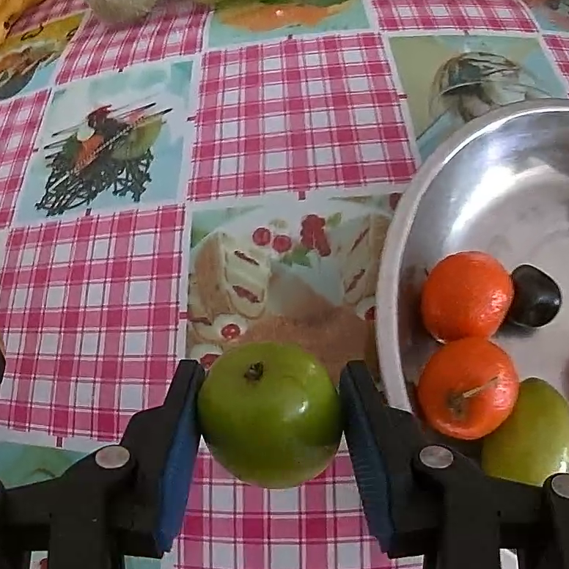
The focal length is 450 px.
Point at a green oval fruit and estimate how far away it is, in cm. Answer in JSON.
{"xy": [268, 403], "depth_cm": 9.1}
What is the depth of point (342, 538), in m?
0.152
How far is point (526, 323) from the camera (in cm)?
16.6
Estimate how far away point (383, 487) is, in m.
0.072
